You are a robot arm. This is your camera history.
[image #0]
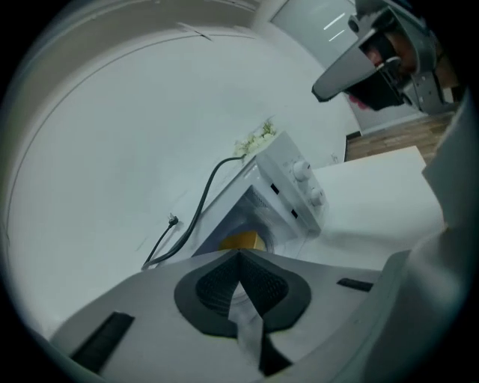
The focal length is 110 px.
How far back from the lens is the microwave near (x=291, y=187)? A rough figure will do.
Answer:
21 centimeters
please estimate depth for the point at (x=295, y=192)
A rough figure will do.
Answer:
21 centimeters
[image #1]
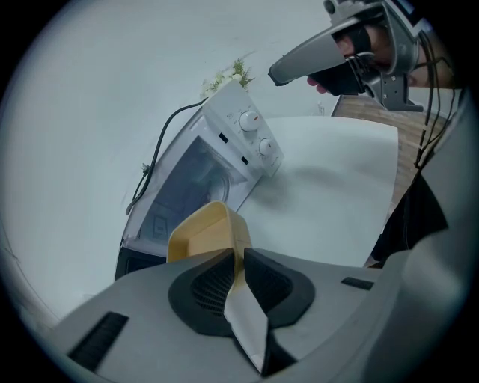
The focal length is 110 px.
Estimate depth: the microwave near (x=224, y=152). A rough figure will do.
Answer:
25 centimeters
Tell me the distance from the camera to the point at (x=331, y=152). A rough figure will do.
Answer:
25 centimeters
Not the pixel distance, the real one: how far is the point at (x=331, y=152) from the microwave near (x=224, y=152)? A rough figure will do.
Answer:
29 centimeters
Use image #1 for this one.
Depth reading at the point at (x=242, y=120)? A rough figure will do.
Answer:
20 centimeters
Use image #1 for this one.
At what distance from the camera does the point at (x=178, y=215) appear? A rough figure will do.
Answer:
50 centimeters
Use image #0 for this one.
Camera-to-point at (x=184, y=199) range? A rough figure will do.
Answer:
44 centimeters
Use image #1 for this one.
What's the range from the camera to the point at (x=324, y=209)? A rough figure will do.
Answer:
21 centimeters
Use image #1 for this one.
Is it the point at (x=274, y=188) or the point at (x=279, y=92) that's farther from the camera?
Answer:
the point at (x=279, y=92)
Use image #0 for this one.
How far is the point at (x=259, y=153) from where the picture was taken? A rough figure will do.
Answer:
20 centimeters
